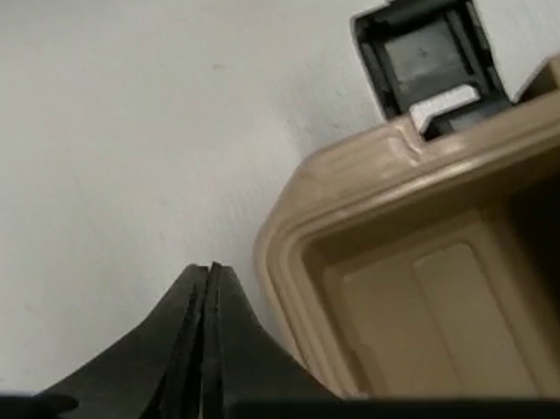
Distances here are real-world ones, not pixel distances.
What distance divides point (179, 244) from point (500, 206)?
0.626ft

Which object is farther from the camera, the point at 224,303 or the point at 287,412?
the point at 224,303

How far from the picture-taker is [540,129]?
0.772 feet

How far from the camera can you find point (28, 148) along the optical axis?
425 mm

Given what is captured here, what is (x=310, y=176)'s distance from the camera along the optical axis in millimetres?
235

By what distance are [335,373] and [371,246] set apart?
15.1cm

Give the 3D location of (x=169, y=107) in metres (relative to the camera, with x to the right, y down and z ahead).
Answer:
(-0.070, -0.065, 0.422)

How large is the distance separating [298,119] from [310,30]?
58 mm

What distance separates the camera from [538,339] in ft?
1.265

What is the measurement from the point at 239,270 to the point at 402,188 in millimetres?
187

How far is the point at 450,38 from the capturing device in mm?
280

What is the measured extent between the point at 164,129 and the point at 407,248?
0.544ft

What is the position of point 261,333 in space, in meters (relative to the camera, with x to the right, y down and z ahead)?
(-0.003, 0.019, 0.104)

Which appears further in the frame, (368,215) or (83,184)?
(83,184)

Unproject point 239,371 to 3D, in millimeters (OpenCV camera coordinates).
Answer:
(-5, 21, 88)

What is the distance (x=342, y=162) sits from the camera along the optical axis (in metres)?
0.234

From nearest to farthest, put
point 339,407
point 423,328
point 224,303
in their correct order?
point 339,407 → point 224,303 → point 423,328

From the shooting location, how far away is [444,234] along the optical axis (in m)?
0.396

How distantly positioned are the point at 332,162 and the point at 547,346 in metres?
0.220

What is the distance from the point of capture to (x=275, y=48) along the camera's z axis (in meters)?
0.423

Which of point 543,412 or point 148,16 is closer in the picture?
point 543,412

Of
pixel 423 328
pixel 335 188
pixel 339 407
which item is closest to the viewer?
pixel 339 407

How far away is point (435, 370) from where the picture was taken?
386 millimetres
